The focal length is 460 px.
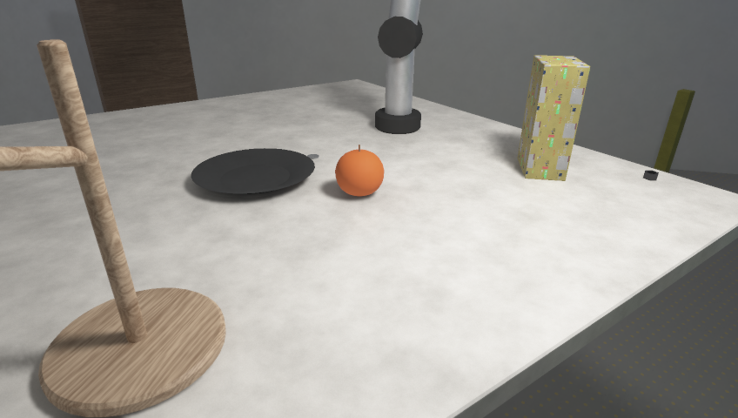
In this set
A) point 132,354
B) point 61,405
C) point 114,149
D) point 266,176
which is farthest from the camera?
point 114,149

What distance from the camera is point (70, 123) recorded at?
0.30 meters

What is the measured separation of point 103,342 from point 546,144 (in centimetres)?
62.9

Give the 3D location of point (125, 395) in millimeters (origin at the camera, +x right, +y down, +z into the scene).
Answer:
(-178, 137, 334)

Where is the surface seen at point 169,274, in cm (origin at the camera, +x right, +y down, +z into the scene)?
(-21.6, 7.1, 49.4)

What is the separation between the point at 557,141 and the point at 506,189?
10.8 cm

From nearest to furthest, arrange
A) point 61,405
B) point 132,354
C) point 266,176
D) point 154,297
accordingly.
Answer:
point 61,405 → point 132,354 → point 154,297 → point 266,176

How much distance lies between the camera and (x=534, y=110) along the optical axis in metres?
0.70

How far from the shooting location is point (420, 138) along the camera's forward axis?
920 mm

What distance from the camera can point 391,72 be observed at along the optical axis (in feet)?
2.98

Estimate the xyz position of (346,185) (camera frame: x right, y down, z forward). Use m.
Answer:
(-0.031, -0.033, 0.645)

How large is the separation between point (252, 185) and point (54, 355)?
14.51 inches

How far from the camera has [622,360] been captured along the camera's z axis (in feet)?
5.42

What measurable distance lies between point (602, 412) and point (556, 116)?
46.86 inches

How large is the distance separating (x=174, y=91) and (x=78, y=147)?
2271mm

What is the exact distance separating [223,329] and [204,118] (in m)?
0.75

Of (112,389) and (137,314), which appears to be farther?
(137,314)

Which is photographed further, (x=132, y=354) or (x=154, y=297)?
(x=154, y=297)

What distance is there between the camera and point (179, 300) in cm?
43.2

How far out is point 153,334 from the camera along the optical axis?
1.284 ft

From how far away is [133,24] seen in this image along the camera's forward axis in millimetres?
2139

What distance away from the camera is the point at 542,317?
17.14 inches
